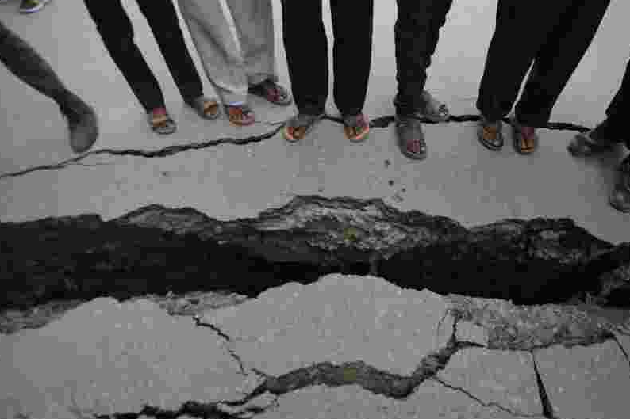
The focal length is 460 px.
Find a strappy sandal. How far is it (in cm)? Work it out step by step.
Location: (431, 108)
Edges: (397, 95), (449, 116)
Span in the image = √((449 − 397)² + (116 − 95)²) = 56 px
Physical span ≈ 23.5 cm
Depth = focal length × physical span / span in the image = 460 × 23.5 / 56 = 193.0 cm
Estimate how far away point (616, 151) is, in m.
1.782
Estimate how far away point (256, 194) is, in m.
1.638
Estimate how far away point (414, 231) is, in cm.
161.6
